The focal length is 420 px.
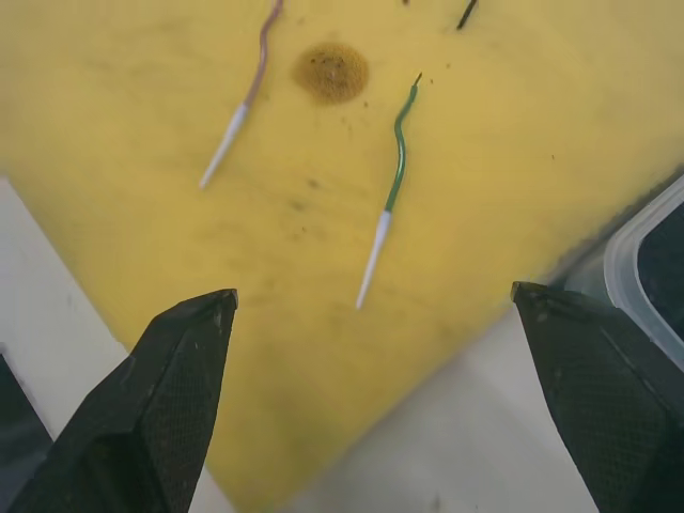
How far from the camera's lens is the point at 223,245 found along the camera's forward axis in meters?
0.16

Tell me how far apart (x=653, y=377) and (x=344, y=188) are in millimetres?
132

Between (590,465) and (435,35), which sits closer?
(590,465)

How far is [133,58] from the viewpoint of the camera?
19.4cm

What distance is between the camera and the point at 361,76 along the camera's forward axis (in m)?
0.20

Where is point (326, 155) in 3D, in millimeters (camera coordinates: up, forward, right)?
(42, 181, -7)

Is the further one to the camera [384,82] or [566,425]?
[384,82]

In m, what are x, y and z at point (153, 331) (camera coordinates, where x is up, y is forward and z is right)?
(-0.014, 0.074, -0.033)

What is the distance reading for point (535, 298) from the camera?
0.09 m

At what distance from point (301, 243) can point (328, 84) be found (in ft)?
0.27

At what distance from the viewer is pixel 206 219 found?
16.7cm

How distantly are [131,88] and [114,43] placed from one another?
0.094ft

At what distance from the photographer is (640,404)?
0.199ft

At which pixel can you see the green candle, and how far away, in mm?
(401, 159), 183 mm

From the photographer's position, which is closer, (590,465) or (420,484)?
(590,465)

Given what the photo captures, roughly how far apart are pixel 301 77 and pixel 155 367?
0.17 m

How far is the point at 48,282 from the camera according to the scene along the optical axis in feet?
0.52

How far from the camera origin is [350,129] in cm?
18.8
